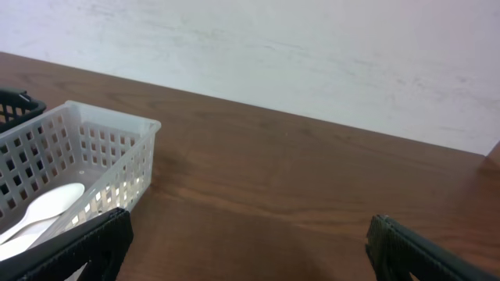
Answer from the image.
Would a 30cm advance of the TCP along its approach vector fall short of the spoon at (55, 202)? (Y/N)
N
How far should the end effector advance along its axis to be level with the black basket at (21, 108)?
212mm
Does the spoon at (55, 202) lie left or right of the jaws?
Left
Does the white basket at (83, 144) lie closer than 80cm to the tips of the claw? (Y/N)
Y
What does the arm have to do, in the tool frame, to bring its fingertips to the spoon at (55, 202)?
Left by 216mm; down by 110mm; forward by 152mm
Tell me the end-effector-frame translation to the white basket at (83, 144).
Left by 216mm; down by 73mm; forward by 224mm
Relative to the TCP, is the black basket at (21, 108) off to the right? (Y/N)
N
